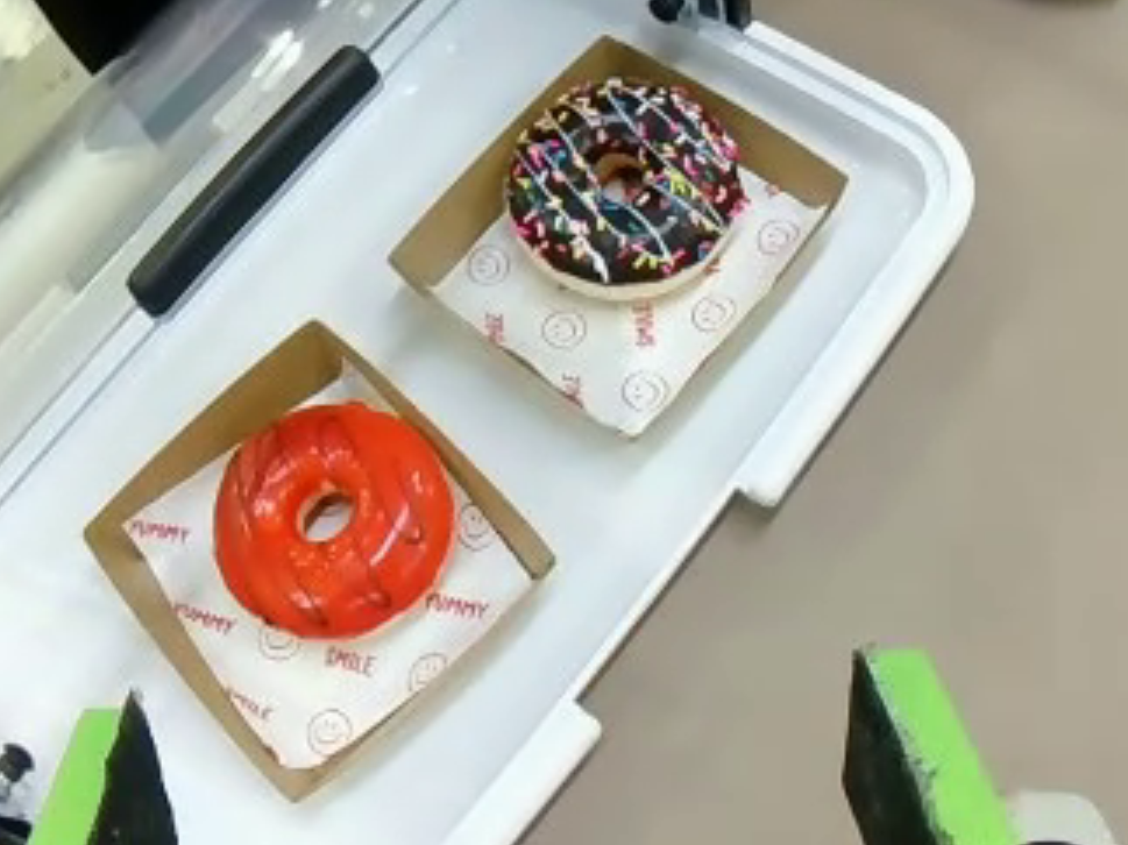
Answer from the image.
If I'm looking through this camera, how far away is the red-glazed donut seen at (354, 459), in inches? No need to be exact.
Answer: It's roughly 18 in from the lens.
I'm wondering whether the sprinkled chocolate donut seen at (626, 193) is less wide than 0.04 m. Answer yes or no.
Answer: No.
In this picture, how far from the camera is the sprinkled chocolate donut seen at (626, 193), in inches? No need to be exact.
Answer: 20 in from the camera.
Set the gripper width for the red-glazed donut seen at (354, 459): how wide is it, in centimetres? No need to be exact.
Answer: About 9 cm.
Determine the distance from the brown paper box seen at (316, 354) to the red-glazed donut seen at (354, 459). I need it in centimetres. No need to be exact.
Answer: I'd say 5 cm.
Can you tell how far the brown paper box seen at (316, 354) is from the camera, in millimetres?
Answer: Looks like 499 mm.
